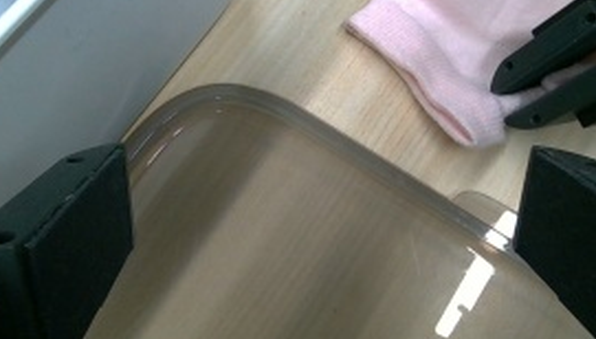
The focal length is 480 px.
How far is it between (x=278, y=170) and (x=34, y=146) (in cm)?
7.3

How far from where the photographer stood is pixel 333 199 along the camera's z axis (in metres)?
0.155

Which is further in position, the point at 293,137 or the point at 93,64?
the point at 293,137

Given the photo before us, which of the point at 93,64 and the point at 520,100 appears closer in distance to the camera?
the point at 93,64

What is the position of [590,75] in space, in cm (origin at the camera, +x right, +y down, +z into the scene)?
(8.3, -2.7, 13.6)

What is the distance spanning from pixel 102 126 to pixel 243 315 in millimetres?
70

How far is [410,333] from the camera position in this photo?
144 millimetres

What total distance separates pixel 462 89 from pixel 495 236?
0.051 metres

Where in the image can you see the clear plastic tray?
(267,269)

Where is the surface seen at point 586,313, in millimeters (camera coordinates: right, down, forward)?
(47, 24, 78)

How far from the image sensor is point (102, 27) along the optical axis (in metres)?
0.108

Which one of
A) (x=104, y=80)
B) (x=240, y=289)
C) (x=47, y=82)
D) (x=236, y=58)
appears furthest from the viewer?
(x=236, y=58)

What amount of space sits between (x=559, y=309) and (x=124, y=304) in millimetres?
134

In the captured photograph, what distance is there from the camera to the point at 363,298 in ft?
0.481

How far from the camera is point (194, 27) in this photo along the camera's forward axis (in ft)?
0.515

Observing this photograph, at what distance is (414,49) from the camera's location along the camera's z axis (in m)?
0.170

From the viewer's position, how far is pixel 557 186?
84 millimetres

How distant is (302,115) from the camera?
0.164 m
